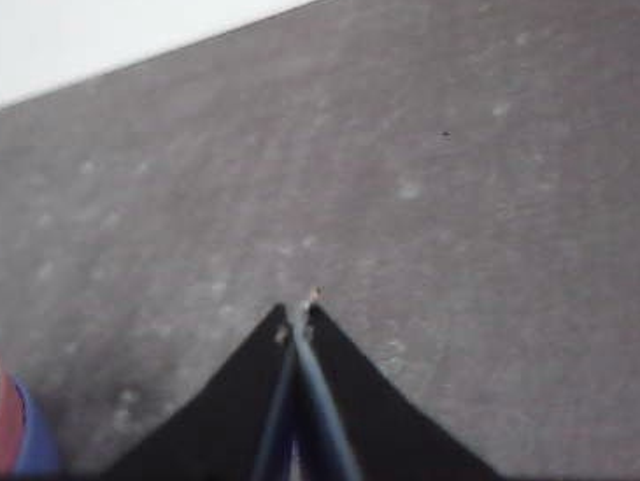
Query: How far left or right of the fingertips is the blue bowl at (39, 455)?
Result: Left 12.8 cm.
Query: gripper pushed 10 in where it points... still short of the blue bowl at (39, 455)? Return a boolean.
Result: False
